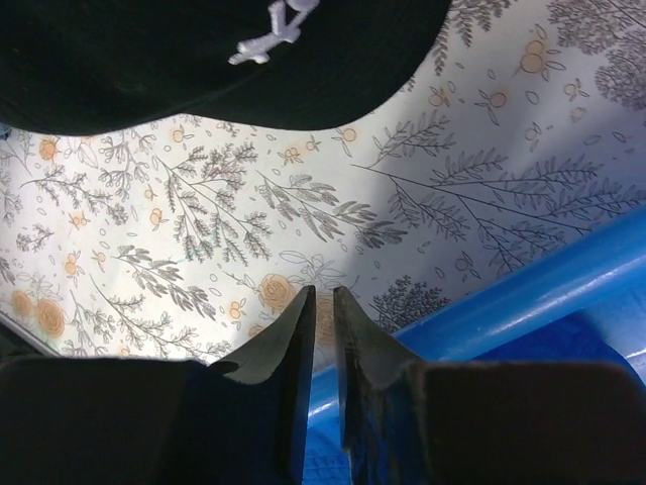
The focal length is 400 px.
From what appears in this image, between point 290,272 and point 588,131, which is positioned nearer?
point 588,131

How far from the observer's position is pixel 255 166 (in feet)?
0.918

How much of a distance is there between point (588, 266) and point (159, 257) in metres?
0.294

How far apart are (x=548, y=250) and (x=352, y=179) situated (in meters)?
0.124

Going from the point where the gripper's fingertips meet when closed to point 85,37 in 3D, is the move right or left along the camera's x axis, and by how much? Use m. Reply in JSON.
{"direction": "left", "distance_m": 0.056}

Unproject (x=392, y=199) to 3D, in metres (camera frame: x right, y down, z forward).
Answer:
(0.042, -0.030, 0.251)

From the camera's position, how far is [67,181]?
345mm

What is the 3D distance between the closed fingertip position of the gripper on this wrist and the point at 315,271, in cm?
12.9

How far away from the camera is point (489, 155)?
0.228 metres

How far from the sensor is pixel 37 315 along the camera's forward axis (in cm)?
39.1

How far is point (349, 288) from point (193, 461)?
24.3 centimetres

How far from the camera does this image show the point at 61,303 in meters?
0.376

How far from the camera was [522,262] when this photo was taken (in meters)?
0.231

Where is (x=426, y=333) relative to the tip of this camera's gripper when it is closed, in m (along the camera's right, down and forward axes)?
(0.043, 0.018, 0.018)

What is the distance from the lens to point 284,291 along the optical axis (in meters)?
0.289

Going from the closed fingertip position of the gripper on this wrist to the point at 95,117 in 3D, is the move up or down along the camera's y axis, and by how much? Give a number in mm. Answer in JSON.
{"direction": "up", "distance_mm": 57}

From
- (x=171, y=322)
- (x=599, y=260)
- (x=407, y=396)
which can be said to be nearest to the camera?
(x=407, y=396)

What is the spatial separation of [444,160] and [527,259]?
0.076 m

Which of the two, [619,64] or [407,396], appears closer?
[407,396]

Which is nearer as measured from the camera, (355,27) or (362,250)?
(355,27)

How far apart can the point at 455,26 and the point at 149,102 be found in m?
0.181

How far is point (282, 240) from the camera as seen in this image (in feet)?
0.928

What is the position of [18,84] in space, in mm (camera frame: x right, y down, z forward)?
(-77, -41, 97)

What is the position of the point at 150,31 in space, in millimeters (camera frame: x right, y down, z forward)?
(-45, -55, 100)

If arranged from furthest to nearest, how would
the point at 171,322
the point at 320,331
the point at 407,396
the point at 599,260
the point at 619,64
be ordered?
the point at 171,322
the point at 320,331
the point at 619,64
the point at 599,260
the point at 407,396

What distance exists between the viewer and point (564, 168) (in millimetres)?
216

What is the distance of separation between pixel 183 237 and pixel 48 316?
192 millimetres
